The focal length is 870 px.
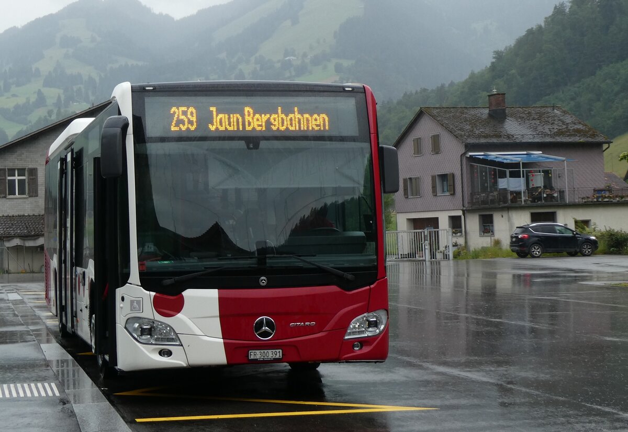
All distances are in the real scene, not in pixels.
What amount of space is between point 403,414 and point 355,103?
117 inches

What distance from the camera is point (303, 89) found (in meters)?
8.35

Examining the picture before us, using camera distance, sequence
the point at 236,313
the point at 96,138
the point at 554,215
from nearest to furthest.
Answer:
the point at 236,313
the point at 96,138
the point at 554,215

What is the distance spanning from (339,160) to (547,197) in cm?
4911

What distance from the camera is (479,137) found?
60.0 m

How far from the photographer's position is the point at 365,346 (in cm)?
801

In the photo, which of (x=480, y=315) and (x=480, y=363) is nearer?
(x=480, y=363)

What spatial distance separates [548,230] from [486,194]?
15.3m

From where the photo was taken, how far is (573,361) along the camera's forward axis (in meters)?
10.4

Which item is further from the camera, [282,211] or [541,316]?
[541,316]

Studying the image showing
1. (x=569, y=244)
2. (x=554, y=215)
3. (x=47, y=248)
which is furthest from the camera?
(x=554, y=215)

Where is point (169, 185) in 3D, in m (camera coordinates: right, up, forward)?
(-1.30, 0.27, 7.82)

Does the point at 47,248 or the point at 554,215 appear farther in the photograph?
the point at 554,215

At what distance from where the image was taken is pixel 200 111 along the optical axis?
8.07 meters

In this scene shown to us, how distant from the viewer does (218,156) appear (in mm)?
7957

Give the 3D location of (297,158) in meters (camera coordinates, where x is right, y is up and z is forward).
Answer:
(-0.15, 0.54, 8.07)

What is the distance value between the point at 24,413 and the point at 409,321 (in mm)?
9207

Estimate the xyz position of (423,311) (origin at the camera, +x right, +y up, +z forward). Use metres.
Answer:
(2.21, -1.94, 17.53)

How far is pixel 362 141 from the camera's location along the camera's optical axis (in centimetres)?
823

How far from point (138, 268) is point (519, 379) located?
420 cm

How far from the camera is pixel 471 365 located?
10.2 meters

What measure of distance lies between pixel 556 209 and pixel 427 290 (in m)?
32.8

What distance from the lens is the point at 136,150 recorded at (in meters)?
7.85
